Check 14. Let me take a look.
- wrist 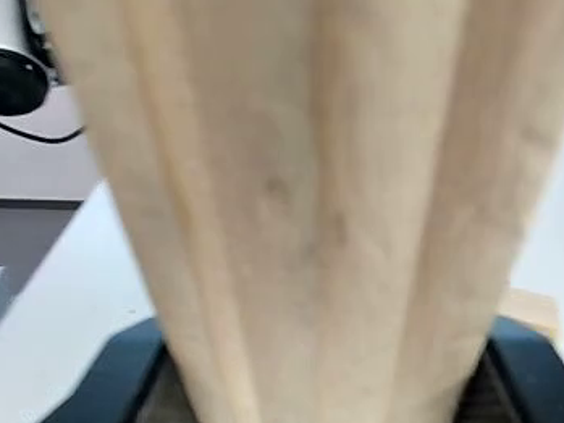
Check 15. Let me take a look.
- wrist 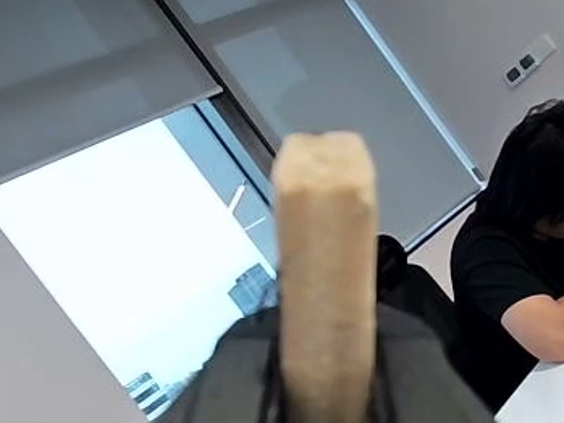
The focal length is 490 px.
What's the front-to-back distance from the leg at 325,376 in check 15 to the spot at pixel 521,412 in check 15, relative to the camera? Approx. 0.653 m
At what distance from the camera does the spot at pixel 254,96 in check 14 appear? Approx. 0.048 m
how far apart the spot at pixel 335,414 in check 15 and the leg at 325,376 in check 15 Approx. 0.007 m
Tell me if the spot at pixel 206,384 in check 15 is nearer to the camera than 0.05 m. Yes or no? No
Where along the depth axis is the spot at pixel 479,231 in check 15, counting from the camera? Approx. 1.021 m
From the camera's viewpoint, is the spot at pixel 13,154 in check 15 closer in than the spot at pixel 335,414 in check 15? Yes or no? No
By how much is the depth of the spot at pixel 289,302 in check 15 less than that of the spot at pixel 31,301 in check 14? 0.308 m
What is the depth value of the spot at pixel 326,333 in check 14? Approx. 0.057 m
